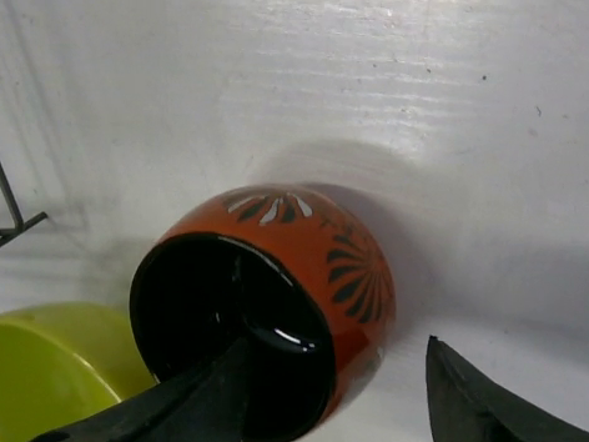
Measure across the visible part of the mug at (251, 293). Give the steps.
Real span: about 6.9 cm
Opposite edges: (178, 222), (352, 390)
Span in pixels = sqrt((352 - 178)^2 + (390 - 222)^2) = 242 px
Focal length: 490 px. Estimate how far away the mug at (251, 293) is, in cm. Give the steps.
Distance from the camera = focal length * real span / span in pixels = 490 * 6.9 / 242 = 14.0 cm
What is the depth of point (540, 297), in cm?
16.2
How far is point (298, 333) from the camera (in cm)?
18.9
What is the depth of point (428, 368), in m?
0.14
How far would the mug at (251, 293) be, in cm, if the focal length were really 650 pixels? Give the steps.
Distance from the camera = focal length * real span / span in pixels = 650 * 6.9 / 242 = 18.5 cm
